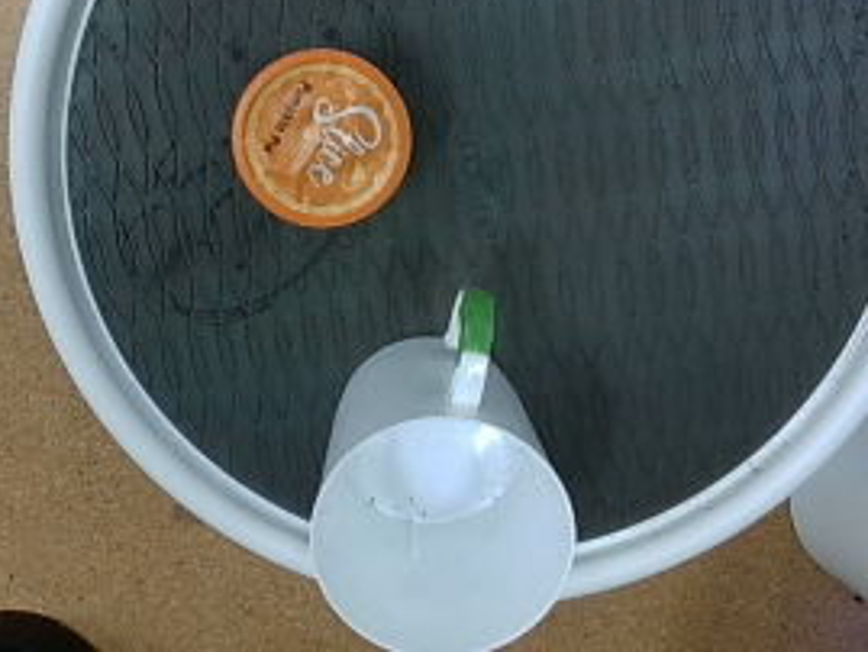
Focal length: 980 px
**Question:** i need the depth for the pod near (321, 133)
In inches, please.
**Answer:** That's 11.0in.

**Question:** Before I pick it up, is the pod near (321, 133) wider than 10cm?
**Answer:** No.

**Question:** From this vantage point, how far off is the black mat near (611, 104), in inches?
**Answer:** Maybe 12.5in.

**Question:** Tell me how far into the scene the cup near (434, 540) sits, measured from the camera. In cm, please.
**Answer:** Estimated at 33.3cm.

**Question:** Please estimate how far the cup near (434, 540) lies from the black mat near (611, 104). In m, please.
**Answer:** Around 0.156m, point to point.

